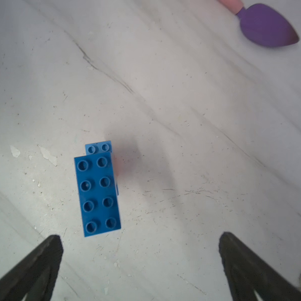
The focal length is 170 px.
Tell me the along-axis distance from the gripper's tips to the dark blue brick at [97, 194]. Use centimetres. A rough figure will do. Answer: 5 centimetres
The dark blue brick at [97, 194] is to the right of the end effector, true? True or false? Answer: false
